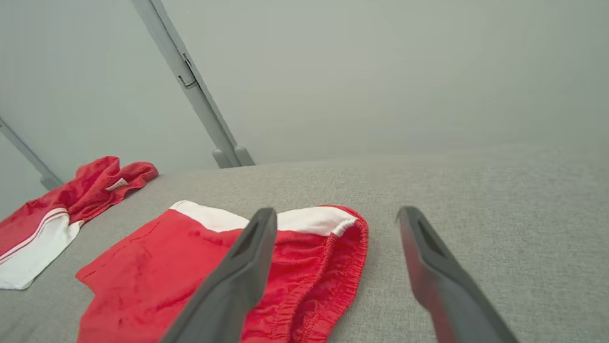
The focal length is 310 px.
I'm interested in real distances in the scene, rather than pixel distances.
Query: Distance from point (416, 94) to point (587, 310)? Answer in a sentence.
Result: I get 480 mm.
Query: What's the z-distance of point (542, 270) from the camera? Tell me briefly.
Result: Looks like 194 mm.
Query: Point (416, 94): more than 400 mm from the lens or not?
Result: Yes.
